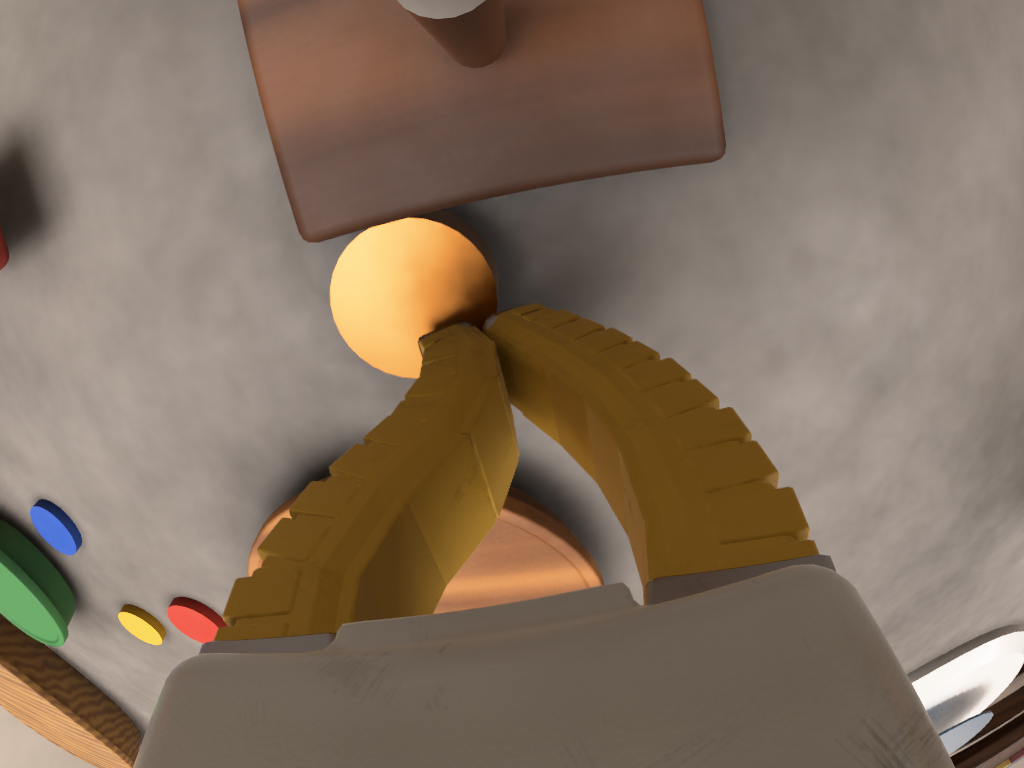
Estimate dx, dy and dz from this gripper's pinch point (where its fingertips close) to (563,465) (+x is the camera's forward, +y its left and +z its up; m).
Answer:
(0.046, -0.027, -0.044)

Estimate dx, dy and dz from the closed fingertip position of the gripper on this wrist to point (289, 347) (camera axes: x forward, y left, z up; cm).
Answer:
(2.0, 8.1, 0.4)

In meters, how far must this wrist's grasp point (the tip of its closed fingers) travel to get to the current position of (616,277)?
0.051

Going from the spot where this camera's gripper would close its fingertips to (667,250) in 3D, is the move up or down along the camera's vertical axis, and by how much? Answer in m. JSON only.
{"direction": "up", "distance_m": 0.037}

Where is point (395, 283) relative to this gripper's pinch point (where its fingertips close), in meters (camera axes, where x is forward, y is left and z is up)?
(-0.012, 0.031, 0.021)

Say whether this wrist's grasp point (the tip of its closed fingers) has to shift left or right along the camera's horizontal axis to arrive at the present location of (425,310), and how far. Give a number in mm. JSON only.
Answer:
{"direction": "left", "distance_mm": 22}

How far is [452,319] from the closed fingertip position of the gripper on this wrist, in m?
0.018

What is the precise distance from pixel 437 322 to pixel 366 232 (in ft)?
0.119

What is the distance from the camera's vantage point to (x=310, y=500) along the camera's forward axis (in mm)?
92

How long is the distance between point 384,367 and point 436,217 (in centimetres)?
5.3

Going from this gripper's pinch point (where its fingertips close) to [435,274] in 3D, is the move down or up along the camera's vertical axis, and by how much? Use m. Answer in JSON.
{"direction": "up", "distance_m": 0.024}

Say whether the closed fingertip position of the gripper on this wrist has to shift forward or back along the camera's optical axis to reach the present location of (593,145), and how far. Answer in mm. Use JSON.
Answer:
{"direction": "back", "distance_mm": 39}

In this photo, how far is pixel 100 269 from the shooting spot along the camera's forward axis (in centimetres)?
16.9

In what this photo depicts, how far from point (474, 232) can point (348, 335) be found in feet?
0.174

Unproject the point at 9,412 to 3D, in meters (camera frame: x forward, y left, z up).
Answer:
(0.205, 0.301, -0.017)

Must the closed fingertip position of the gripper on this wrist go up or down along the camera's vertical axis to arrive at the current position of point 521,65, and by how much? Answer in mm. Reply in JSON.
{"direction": "up", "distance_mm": 74}

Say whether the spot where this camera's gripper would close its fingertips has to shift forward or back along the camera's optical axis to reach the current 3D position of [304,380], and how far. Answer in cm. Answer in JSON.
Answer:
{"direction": "forward", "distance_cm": 2.7}

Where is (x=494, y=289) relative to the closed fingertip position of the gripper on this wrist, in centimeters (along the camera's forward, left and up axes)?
(-1.1, 0.0, 1.9)

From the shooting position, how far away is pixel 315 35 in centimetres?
11.2

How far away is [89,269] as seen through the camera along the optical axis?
0.169 meters
